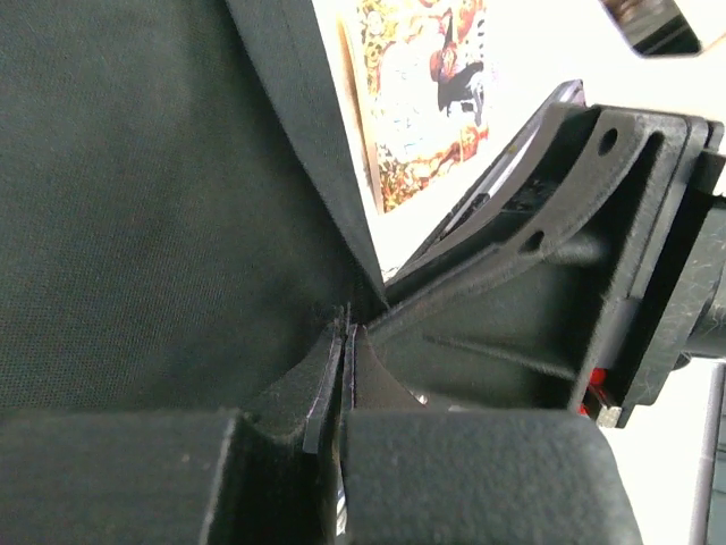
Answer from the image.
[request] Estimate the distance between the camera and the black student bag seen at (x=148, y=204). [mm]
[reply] 161 millimeters
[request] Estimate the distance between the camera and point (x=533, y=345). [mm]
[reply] 148 millimeters
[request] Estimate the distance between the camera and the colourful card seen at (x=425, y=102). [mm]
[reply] 317 millimeters
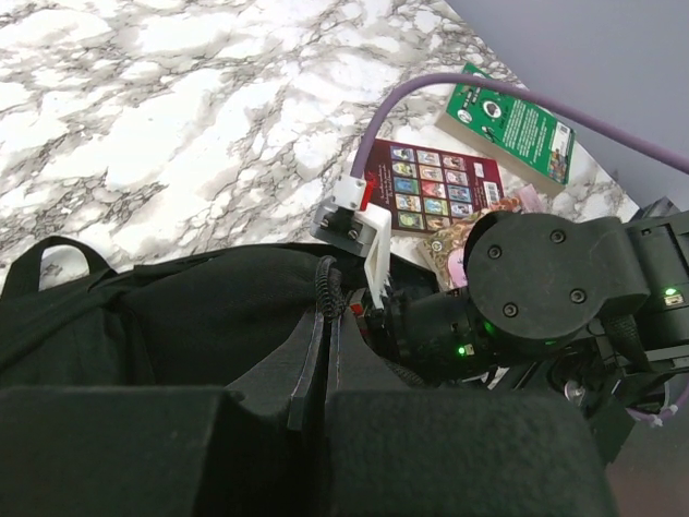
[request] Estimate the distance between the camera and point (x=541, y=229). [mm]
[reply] 183 millimeters
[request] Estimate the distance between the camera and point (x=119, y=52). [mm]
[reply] 475 millimeters
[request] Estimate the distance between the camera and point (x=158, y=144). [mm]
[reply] 447 millimeters
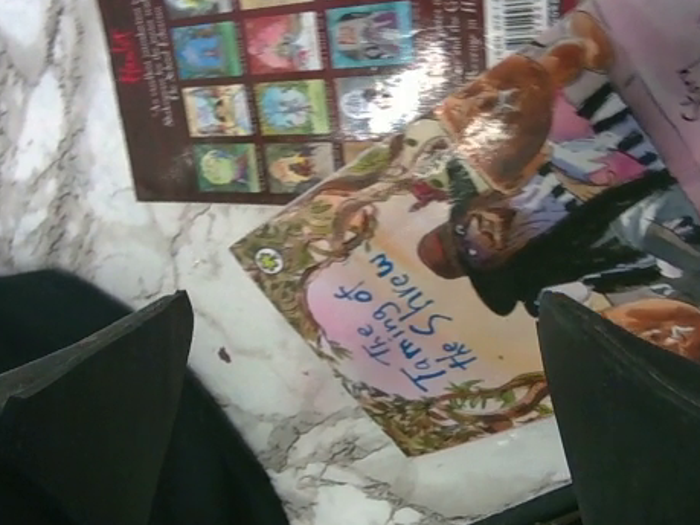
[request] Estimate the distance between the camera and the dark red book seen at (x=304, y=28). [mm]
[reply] 214 millimeters
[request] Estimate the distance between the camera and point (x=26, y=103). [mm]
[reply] 310 millimeters
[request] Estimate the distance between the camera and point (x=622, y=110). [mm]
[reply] 167 millimeters
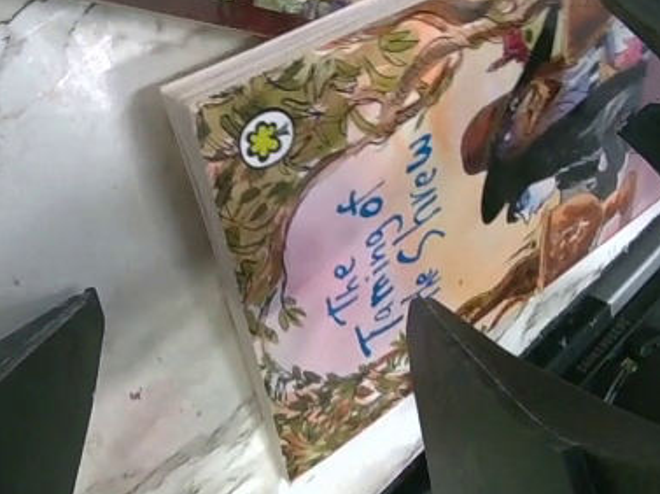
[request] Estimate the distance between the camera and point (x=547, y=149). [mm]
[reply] 213 millimeters
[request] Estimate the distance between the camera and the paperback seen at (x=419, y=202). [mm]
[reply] 184 millimeters
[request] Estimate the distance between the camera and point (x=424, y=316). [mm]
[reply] 135 millimeters
